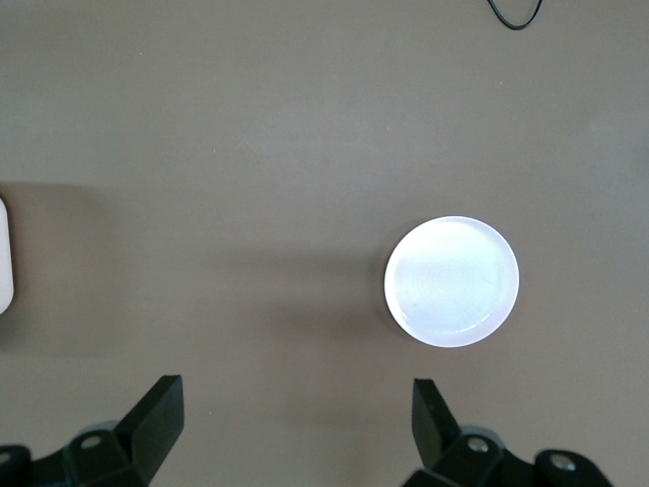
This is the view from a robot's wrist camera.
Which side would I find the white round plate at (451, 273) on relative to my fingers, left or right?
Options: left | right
right
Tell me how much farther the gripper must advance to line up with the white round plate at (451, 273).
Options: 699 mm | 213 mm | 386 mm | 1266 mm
386 mm
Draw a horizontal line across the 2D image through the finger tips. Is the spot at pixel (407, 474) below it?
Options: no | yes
yes
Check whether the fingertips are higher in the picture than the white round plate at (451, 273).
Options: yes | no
no
